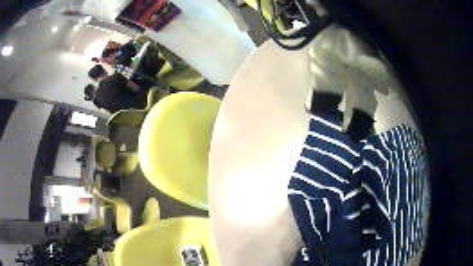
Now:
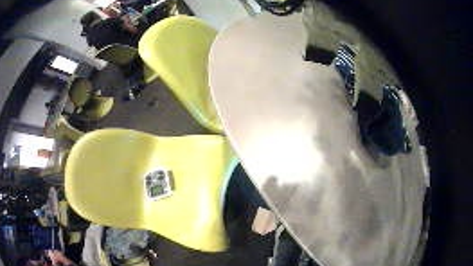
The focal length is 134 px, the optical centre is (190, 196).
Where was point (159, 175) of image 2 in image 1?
[192, 253]
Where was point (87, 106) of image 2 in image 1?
[115, 165]
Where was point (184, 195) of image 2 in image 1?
out of view
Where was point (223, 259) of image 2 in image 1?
out of view
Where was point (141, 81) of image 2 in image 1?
hidden
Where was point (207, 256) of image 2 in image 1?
out of view
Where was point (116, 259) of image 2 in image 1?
out of view
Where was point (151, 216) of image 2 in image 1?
out of view
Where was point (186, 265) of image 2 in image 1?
out of view
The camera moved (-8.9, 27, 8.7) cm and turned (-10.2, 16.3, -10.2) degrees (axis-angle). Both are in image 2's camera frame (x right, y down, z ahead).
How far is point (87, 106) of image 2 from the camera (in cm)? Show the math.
Same point in image 1: (115, 165)
Lens distortion: too large to triangulate
Depth by eye ≈ 163.8 cm
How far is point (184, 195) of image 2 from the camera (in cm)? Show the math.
Same point in image 1: out of view, so can't triangulate
Depth by eye ≈ 61.1 cm
